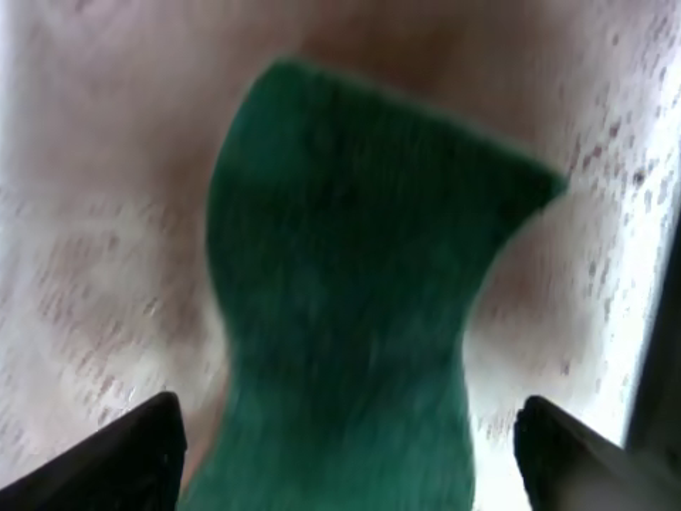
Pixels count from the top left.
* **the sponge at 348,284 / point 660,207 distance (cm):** 8.5
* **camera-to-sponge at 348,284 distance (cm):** 9.9
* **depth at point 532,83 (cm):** 11.4
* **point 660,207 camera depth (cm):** 11.6
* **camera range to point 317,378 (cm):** 10.1
